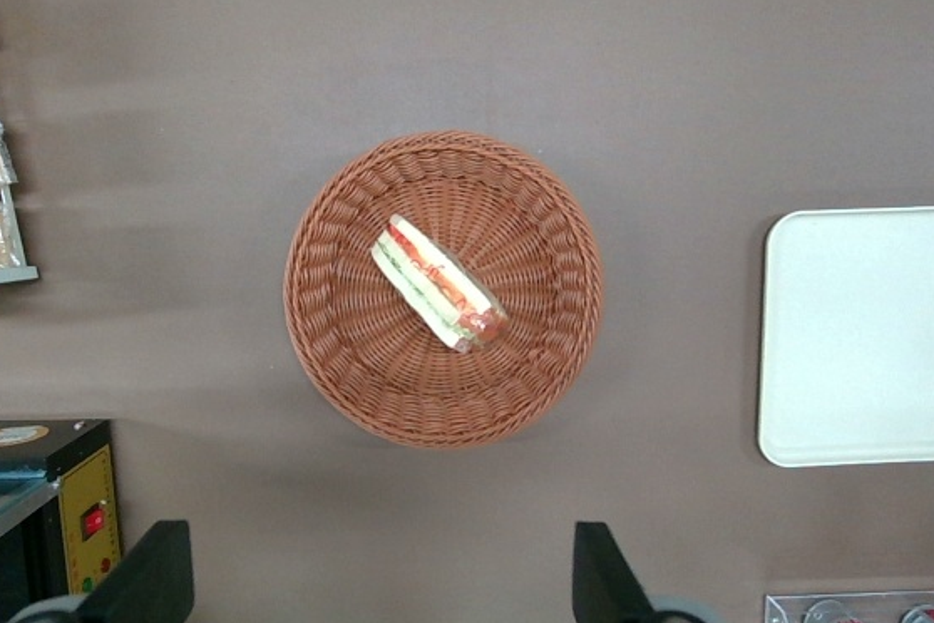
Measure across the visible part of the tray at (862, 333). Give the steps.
True span ≈ 25.4 cm
Edges: (862, 210), (862, 463)
Apparent span = 463 − 210 = 253 px
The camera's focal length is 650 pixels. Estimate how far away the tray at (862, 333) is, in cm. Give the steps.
Depth = focal length × true span ÷ apparent span = 650 × 25.4 ÷ 253 = 65.3 cm
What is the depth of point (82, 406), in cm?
63.3
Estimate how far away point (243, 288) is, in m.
0.62
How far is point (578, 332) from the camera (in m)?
0.58
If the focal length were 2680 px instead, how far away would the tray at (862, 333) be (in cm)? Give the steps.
Depth = focal length × true span ÷ apparent span = 2680 × 25.4 ÷ 253 = 269.1 cm
